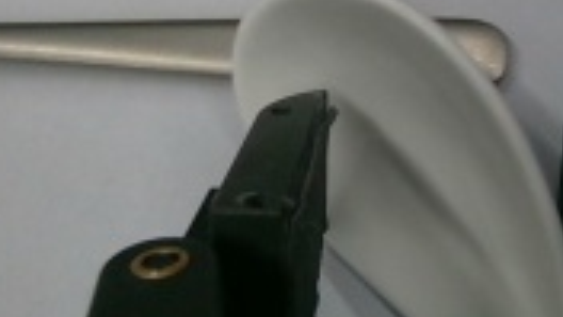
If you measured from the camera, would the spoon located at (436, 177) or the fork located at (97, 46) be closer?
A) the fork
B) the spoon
B)
